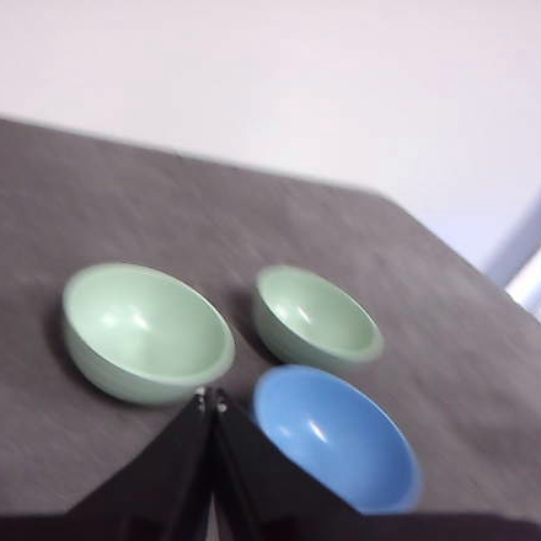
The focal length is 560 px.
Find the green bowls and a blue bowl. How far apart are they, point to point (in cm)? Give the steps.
Green bowls: at (146, 332), depth: about 49.3 cm
Blue bowl: at (337, 438), depth: about 48.1 cm
Gap in the image plane: about 18.8 cm
Depth gap = 49.3 - 48.1 = 1.2 cm
Straight-line distance = sqrt(gap in the image plane^2 + depth gap^2) = sqrt(18.8^2 + 1.2^2) = 18.8 cm
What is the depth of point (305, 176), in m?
1.089
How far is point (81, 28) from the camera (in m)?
0.727
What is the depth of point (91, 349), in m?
0.384
